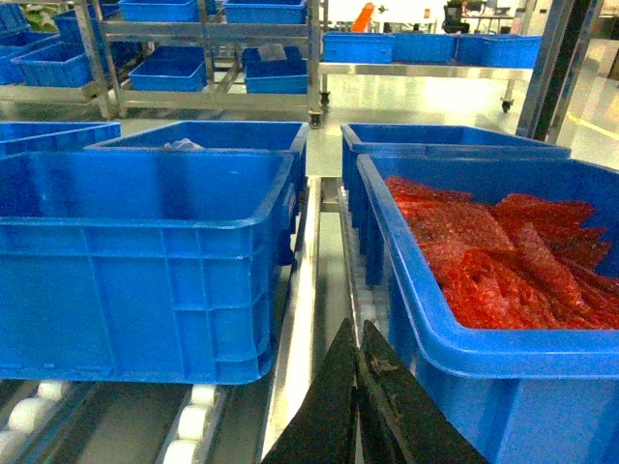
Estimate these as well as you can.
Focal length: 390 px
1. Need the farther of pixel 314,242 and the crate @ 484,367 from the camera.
Pixel 314,242
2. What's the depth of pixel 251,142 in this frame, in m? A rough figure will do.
Around 1.05 metres
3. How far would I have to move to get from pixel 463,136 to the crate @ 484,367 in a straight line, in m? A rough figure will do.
Around 0.84 metres
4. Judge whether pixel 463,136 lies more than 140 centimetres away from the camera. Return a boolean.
False
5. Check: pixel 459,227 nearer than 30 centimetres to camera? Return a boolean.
False
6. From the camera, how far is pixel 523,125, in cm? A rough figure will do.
Around 89 centimetres
